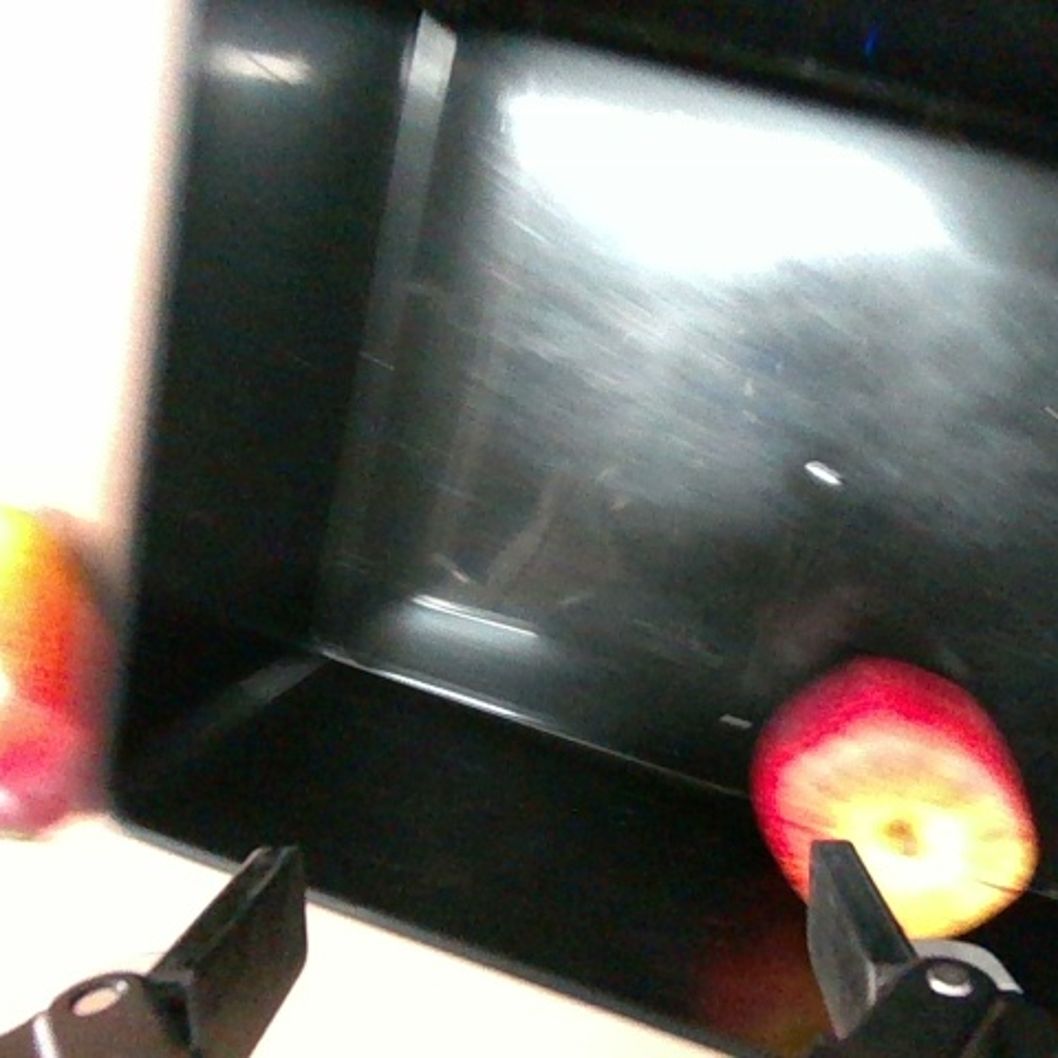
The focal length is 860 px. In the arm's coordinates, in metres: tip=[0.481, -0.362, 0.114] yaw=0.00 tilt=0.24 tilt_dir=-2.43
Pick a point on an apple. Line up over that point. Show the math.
Apple: pixel (14, 655)
Going straight down, the gripper lands at: (651, 636)
Gap right in the image ~ -0.215 m
Gap up in the image ~ -0.005 m
Image right, in the arm's axes = (cos(yaw), sin(yaw)) = (cos(0.00), sin(0.00)) = (1.000, 0.000)
Image up, in the arm's axes = (-sin(yaw), cos(yaw)) = (0.000, 1.000)
Move = gap right * image right + gap up * image up = -0.215 * (1.000, 0.000) + (-0.005) * (0.000, 1.000) = (-0.215, -0.005) m
Goal = tip + move = (0.481, -0.362) + (-0.215, -0.005) = (0.266, -0.367) m
Length of the move = sqrt((-0.215)**2 + (-0.005)**2) = 0.215 m
Lined up already (within 0.02 m)? 0.215 >= 0.02, so no
